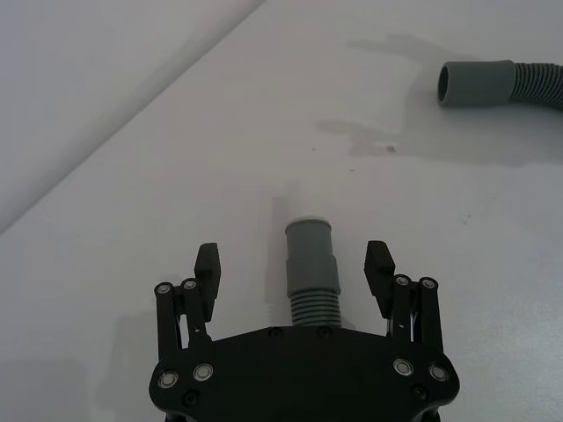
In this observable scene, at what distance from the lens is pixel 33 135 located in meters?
0.235

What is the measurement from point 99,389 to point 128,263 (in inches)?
2.55

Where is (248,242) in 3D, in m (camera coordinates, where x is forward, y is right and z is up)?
(0.208, -0.019, -0.018)

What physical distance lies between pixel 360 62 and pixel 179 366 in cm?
27.8

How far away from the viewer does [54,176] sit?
0.736 feet

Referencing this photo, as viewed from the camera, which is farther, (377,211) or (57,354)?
(377,211)

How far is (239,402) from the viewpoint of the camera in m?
0.085

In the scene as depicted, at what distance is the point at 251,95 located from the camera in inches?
10.57

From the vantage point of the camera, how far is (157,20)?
0.293m

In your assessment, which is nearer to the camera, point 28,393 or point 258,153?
point 28,393

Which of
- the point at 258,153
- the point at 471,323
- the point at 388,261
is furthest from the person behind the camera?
the point at 258,153

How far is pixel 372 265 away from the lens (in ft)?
0.517

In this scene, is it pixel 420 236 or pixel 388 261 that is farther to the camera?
pixel 420 236

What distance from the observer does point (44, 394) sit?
16.3cm

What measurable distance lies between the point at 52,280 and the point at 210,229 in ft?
0.300

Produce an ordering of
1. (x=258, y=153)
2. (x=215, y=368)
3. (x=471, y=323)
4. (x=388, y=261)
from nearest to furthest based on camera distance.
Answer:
(x=215, y=368) < (x=388, y=261) < (x=471, y=323) < (x=258, y=153)

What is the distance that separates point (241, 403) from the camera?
0.084 meters

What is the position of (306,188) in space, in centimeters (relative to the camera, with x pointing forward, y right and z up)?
(22.9, 1.7, 1.6)

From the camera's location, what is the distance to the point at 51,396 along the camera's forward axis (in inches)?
6.42

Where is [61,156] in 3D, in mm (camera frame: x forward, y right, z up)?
(232, -148, 38)

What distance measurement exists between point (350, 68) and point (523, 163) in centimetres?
15.2

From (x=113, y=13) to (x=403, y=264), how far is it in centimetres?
27.7

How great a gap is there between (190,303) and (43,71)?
203 millimetres
